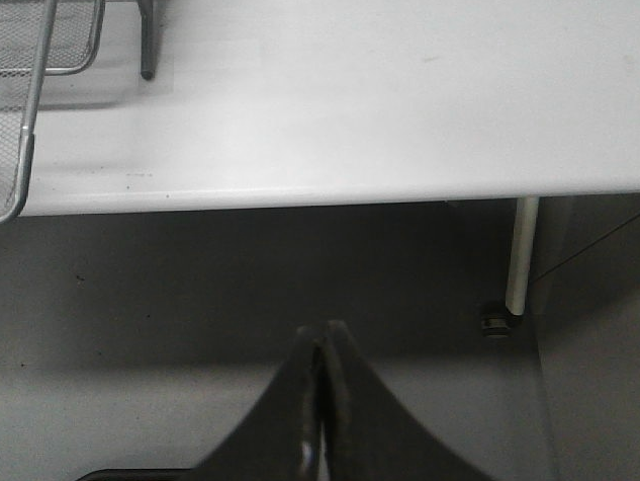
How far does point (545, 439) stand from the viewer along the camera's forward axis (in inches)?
40.49

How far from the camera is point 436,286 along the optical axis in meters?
1.133

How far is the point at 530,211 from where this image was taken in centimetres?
86.9

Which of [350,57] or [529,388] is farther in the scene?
[529,388]

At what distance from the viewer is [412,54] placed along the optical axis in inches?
17.00

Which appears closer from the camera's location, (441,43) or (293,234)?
(441,43)

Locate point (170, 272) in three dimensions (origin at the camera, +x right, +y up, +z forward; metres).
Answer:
(-0.348, -0.075, 1.161)

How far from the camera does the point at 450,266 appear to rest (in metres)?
1.145

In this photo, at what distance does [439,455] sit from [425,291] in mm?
1092

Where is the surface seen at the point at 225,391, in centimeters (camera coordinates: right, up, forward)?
(-20.2, -32.3, 107.9)

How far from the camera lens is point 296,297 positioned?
113.6cm

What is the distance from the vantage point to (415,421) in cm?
7.4

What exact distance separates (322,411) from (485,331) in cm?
107.6

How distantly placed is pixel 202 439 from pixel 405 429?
42.58 inches

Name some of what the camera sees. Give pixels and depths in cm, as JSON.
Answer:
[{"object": "rack", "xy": [26, 130], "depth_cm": 26.9}, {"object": "table leg", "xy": [517, 255], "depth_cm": 94.1}, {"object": "white table", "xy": [350, 88], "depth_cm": 42.1}]

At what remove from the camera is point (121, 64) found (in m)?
0.429

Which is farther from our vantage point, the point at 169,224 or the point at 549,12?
the point at 169,224

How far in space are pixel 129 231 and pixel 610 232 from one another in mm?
987
